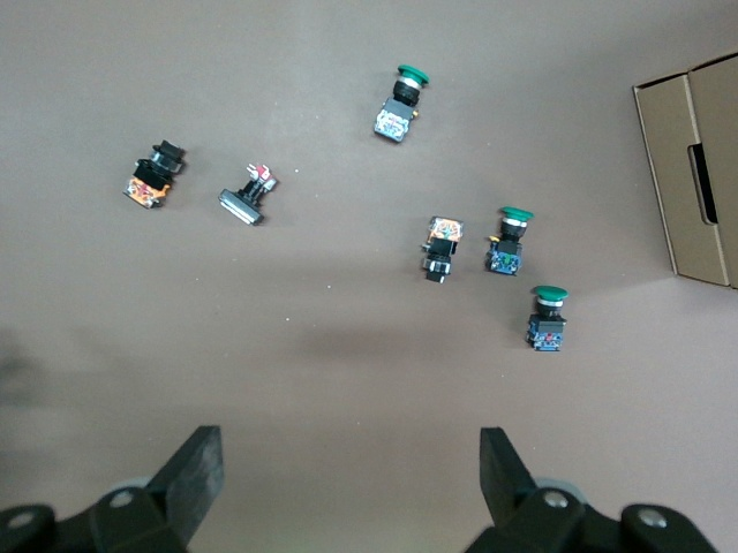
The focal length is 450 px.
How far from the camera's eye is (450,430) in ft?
1.98

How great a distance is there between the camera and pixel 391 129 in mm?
500

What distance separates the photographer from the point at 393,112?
1.627 feet

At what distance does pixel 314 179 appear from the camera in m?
0.53

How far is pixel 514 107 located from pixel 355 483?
1.734 feet

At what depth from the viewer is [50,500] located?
1.990 ft

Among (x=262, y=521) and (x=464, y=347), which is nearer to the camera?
(x=464, y=347)

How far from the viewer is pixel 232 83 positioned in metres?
0.51

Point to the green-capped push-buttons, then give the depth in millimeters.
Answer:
(507, 240), 536 millimeters

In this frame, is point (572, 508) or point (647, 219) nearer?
point (572, 508)

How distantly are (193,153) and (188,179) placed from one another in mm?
30

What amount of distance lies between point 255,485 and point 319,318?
257mm

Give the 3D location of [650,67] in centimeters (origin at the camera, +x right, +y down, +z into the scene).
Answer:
(32.6, -24.7, 51.7)

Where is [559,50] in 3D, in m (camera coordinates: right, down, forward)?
(0.216, -0.263, 0.510)

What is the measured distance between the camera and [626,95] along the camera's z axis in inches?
20.54

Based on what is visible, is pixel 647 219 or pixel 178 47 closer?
pixel 178 47

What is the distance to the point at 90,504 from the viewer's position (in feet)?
2.00

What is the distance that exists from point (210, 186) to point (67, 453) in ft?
1.35
